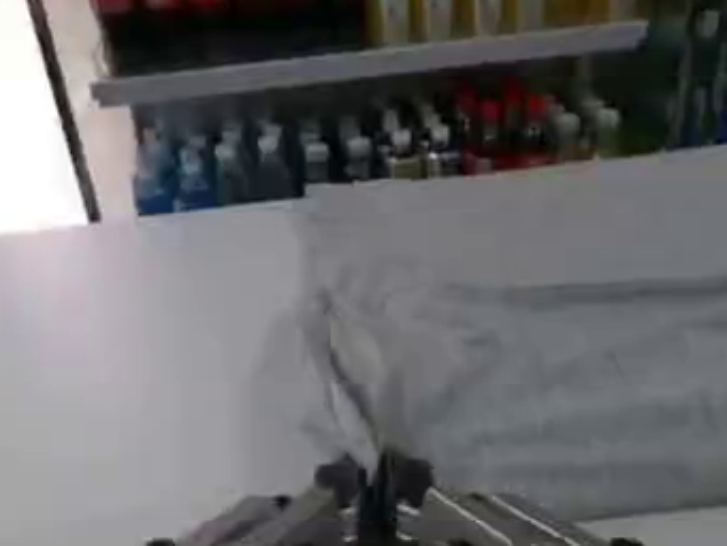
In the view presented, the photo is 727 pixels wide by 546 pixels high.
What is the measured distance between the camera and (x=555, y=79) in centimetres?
122.0

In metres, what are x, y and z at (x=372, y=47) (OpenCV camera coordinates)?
(0.012, -0.358, 1.143)

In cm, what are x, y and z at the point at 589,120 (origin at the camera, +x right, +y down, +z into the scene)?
(38.2, -25.8, 122.9)

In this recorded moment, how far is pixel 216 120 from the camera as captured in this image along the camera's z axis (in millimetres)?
1184

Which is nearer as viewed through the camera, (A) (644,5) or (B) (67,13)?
(B) (67,13)

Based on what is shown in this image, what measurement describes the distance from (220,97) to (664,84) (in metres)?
0.730

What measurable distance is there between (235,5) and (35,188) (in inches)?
41.65

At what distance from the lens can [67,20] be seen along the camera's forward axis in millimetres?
1062

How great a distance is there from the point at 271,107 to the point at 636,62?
0.625m

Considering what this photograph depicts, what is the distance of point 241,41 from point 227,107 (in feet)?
0.382

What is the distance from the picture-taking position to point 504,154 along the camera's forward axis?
3.990 feet

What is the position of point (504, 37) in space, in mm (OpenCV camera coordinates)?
(218, -366, 1128)

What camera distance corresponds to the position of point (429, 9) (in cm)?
111.9

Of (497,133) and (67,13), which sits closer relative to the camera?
(67,13)

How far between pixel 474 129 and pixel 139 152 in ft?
1.857

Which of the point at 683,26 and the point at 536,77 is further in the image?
the point at 536,77

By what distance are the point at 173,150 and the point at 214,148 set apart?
7.0 cm

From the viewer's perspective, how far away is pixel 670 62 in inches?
45.36

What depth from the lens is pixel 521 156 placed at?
121.8 cm

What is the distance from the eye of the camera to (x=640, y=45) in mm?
1201

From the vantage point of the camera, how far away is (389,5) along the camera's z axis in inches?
43.31
